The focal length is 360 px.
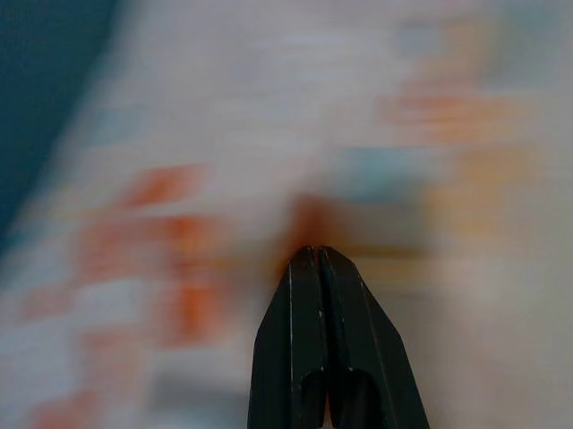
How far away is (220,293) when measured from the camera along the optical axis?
109 mm

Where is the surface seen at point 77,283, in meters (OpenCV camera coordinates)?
(-0.070, 0.025, 0.123)

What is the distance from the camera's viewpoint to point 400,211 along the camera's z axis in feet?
0.361

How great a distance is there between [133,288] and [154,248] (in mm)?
14

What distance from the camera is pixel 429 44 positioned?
0.126 m

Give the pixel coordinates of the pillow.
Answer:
(178, 133)

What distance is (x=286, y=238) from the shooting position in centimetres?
10.8

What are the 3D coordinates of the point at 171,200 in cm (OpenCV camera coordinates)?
(-3.8, -0.4, 12.4)

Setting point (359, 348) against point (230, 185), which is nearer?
point (359, 348)

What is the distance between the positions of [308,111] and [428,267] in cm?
6.2

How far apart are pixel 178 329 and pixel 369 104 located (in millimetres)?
94

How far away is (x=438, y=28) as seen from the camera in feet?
0.422

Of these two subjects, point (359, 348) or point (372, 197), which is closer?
point (359, 348)

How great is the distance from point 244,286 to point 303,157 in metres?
0.045

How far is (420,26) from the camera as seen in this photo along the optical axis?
12.6cm

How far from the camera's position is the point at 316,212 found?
111mm

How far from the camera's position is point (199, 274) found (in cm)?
11.1
